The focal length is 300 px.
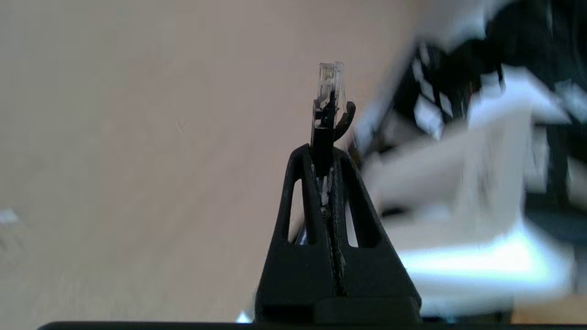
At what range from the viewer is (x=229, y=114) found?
33.8cm

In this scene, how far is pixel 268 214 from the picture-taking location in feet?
1.11

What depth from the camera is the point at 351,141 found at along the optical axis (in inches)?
16.22

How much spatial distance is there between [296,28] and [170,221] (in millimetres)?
290

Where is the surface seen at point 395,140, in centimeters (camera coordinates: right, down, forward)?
(15.2, -3.8, 44.7)

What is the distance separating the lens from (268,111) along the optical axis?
14.16 inches

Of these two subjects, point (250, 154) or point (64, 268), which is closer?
point (64, 268)

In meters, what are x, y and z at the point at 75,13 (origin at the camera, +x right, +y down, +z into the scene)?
(-0.206, -0.145, 0.285)

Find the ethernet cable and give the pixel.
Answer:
[328,105]

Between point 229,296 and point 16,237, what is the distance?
186 mm

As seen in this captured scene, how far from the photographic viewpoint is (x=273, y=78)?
0.37m

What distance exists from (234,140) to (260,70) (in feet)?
0.31

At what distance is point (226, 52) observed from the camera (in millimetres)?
349

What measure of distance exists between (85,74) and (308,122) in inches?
9.34

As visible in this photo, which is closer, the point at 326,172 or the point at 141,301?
the point at 326,172

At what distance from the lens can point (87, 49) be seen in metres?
0.28

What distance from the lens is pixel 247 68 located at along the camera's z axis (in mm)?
358

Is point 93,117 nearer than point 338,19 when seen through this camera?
Yes
